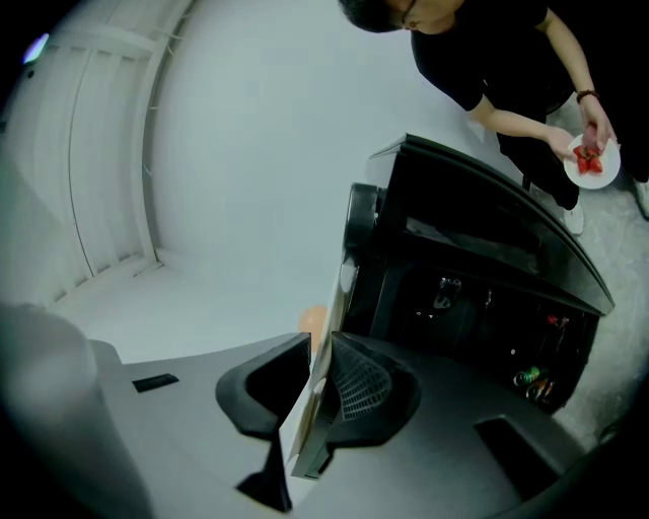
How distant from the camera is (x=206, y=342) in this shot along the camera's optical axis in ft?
2.053

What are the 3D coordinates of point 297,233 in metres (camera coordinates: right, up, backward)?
(-0.152, 0.142, -0.814)

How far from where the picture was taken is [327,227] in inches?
30.80

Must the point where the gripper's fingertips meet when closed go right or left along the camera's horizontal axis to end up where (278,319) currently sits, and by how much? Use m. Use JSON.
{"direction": "left", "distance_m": 0.274}

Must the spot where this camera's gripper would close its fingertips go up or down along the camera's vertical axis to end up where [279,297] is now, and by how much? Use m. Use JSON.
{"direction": "down", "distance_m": 0.195}

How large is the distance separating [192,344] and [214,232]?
26.99 inches

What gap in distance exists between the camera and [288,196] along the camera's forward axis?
29.07 inches

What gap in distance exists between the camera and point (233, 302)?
2.960 feet

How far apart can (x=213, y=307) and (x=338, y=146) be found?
1.145 meters

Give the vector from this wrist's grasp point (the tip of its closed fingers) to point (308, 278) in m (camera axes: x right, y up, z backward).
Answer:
(-0.095, -0.056, -0.805)

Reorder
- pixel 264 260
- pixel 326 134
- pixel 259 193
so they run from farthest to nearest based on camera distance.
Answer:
pixel 264 260
pixel 259 193
pixel 326 134

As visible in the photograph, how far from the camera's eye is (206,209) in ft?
2.704

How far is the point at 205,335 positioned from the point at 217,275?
0.471 m

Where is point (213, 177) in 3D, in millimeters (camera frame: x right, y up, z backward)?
(-669, 490, -733)

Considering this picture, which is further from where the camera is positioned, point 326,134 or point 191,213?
point 191,213

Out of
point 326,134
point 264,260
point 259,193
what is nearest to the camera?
point 326,134

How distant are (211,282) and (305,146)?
1119 millimetres

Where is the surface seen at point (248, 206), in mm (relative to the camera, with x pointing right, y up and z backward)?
(-429, 301, -784)

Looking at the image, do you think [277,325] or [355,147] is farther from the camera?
[277,325]

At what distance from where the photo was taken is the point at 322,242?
2.682ft

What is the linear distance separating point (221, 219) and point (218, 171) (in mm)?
288

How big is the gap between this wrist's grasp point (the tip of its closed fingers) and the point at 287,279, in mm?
861

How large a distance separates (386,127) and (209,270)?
1407 mm

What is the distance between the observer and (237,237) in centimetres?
87.2

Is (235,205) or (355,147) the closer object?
(355,147)

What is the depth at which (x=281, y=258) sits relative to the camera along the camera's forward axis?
2.913 ft

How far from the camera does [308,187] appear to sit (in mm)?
708
